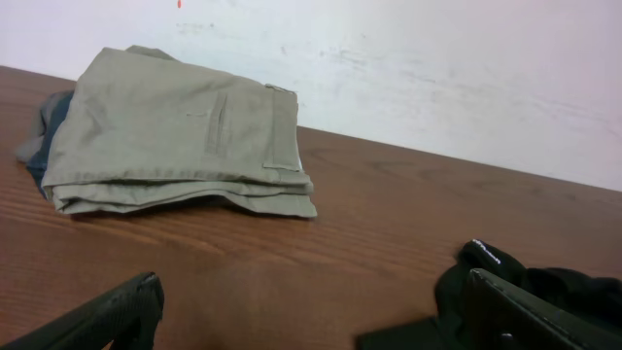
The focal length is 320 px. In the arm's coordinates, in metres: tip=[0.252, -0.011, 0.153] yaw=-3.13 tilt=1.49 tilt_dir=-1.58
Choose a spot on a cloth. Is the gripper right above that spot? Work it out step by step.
Cloth: pixel (176, 132)
Spot straight below the gripper: below the picture
Error right in the picture ≈ -0.134 m
Error up in the picture ≈ 0.264 m
Picture right, in the arm's axes = (cos(yaw), sin(yaw)) = (cos(-3.13), sin(-3.13)) = (-1.000, -0.012)
Picture up, in the arm's axes = (-sin(yaw), cos(yaw)) = (0.012, -1.000)
Move = error right × picture right + error up × picture up = -0.134 × (-1.000, -0.012) + 0.264 × (0.012, -1.000) = (0.137, -0.262) m
Goal = tip + move = (0.252, -0.011) + (0.137, -0.262) = (0.389, -0.273) m
Distance to move = √(0.137² + (-0.262)²) = 0.296 m
Lined up (within 0.02 m)? 0.296 ≥ 0.02, so no
